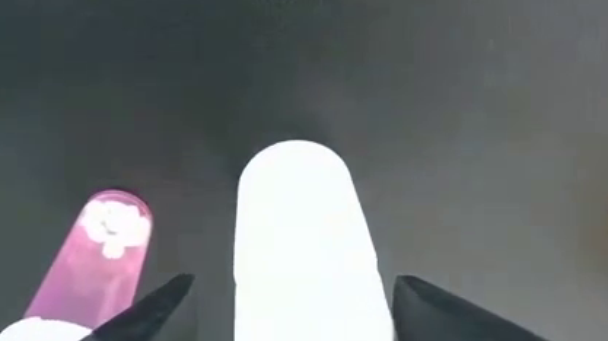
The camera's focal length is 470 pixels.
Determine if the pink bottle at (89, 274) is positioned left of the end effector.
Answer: yes
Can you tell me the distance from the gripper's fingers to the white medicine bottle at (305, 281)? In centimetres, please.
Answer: Roughly 1.8 cm.
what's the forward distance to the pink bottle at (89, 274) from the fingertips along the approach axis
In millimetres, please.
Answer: 11 mm in the pointing direction.
